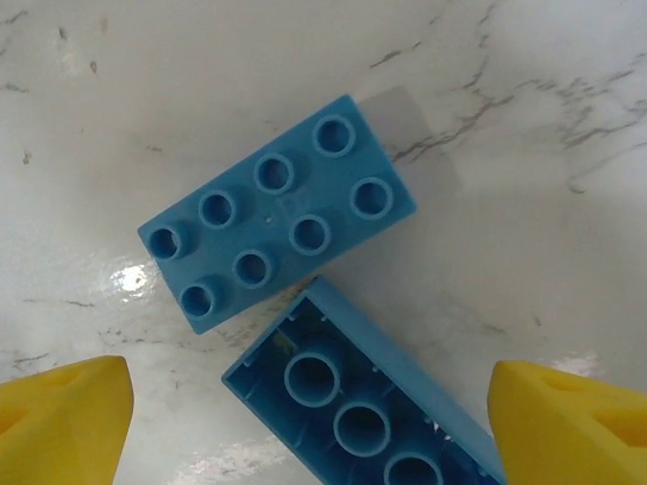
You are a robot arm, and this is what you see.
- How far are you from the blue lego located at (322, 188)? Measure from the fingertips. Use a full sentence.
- From the end effector fingertips to the blue lego located at (322, 188) it is 4.2 centimeters.
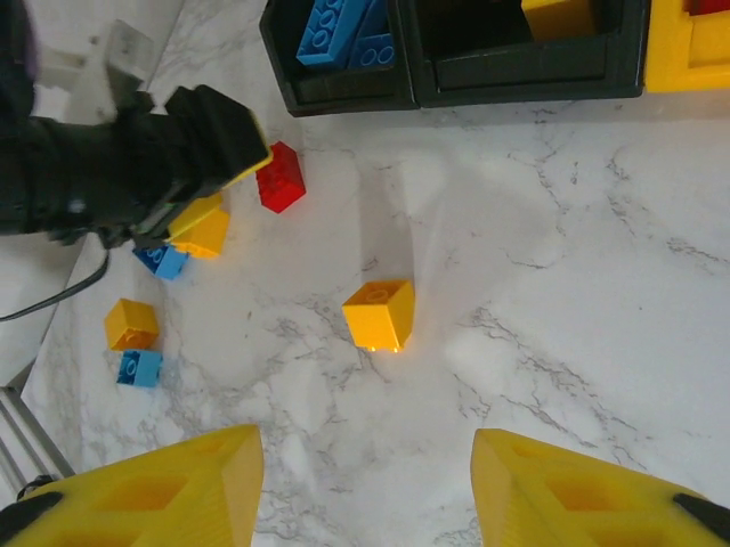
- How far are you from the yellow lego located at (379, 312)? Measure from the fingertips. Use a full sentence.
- From the end effector fingertips to the yellow lego located at (379, 312) it is 15.7 centimeters.
